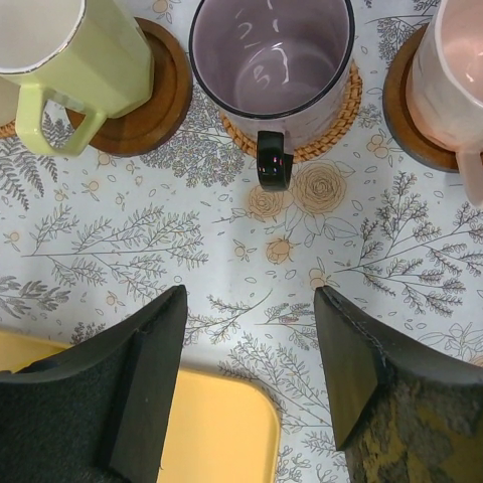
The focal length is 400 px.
Q: lateral offset of the woven coaster @ [314, 150] from the end effector's fingertips. In cm, please. Tell me briefly.
4.6 centimetres to the right, more or less.
Tell me the sideways distance I'd have to cover to line up with the purple cup @ [270, 59]. In cm, please. Tell me briefly.
My estimate is 1.3 centimetres to the right.
How far to go forward till I'm level with the purple cup @ [270, 59] in cm? Tell me briefly.
Roughly 20.7 centimetres ahead of the tips.
